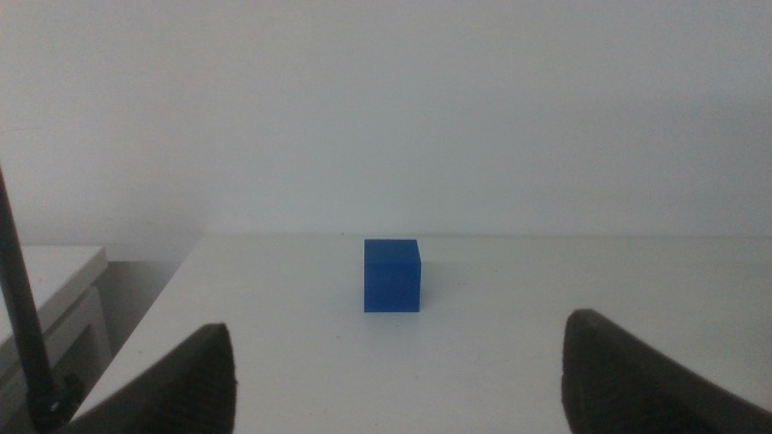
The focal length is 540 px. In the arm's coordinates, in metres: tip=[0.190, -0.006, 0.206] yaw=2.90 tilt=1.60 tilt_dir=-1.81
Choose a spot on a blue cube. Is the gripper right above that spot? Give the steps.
Blue cube: pixel (392, 276)
Going straight down, the gripper lands: below the picture
Offset right in the picture ≈ 0.003 m
Offset up in the picture ≈ 0.329 m
Picture right, in the arm's axes = (cos(yaw), sin(yaw)) = (cos(2.90), sin(2.90)) = (-0.971, 0.239)
Picture up, in the arm's axes = (-sin(yaw), cos(yaw)) = (-0.239, -0.971)
Move = offset right × picture right + offset up × picture up = 0.003 × (-0.971, 0.239) + 0.329 × (-0.239, -0.971) = (-0.082, -0.319) m
Goal = tip + move = (0.190, -0.006) + (-0.082, -0.319) = (0.108, -0.325) m
Distance to move = √((-0.082)² + (-0.319)²) = 0.329 m
Lined up (within 0.02 m)? 0.329 ≥ 0.02, so no
